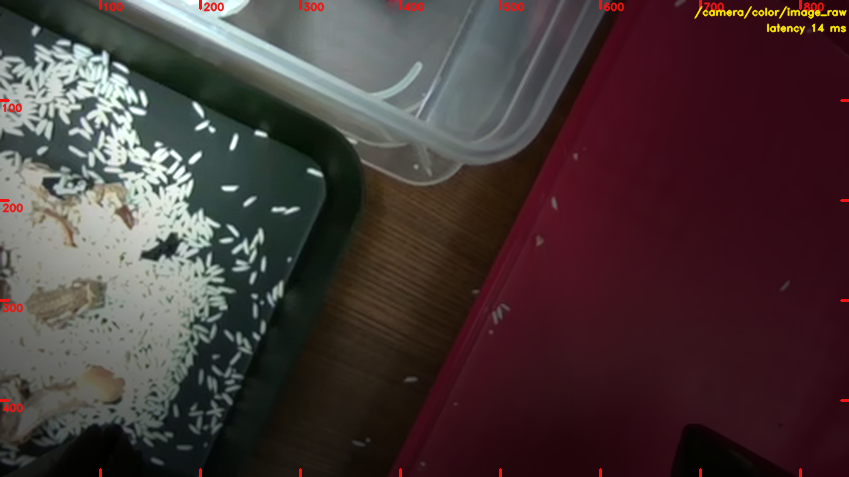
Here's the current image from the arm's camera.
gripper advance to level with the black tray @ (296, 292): 5.4 inches.
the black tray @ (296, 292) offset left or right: Left: 1.9 inches.
